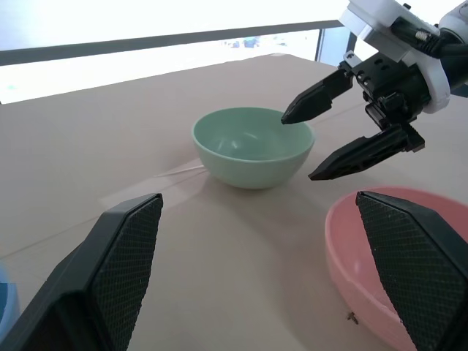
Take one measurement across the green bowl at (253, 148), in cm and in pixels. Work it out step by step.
Actual size: about 11.8 cm
Endpoints: (197, 148), (311, 148)
Size in pixels = 311 - 197 = 114 px
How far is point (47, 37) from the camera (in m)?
0.687
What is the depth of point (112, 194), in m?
0.322
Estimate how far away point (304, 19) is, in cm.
108.7
